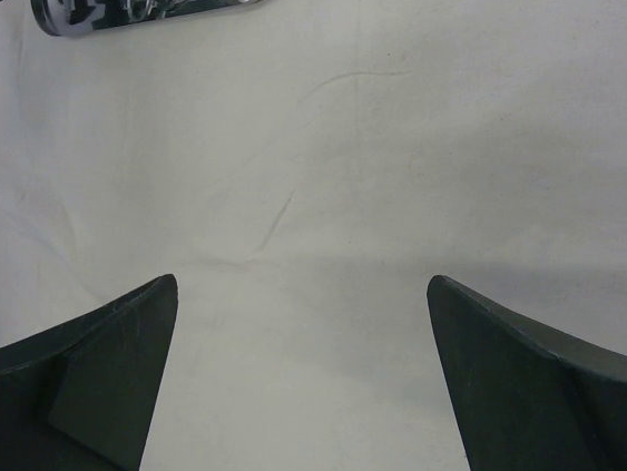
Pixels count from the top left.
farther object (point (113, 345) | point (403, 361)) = Point (403, 361).
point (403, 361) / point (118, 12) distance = 291 millimeters.
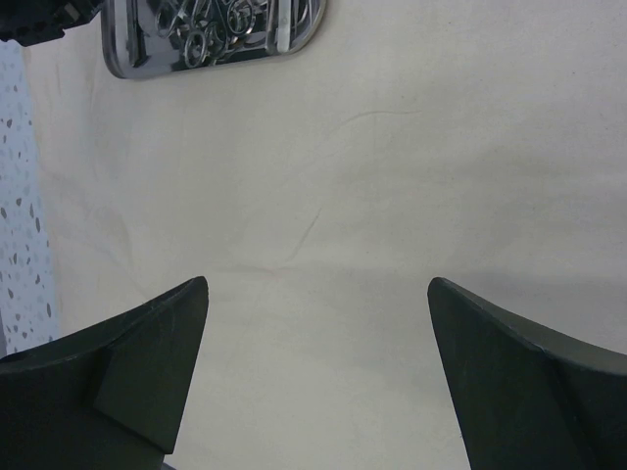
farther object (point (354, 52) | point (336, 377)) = Point (336, 377).
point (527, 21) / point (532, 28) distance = 5 millimeters.
